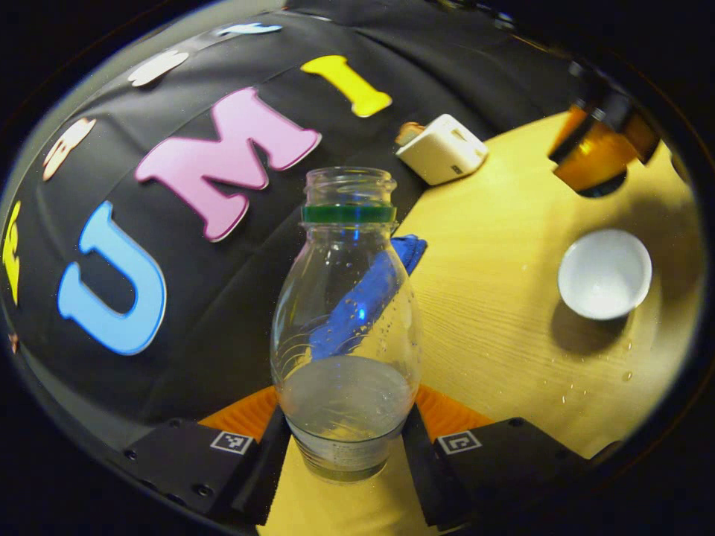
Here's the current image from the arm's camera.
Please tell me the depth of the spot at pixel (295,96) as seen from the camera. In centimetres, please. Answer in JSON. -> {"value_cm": 43.1}
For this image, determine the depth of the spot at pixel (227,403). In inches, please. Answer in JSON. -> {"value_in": 17.0}
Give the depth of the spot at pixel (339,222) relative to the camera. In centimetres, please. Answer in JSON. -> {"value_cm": 7.7}
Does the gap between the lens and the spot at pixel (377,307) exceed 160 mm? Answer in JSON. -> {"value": false}
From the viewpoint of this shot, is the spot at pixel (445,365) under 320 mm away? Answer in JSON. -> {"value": true}
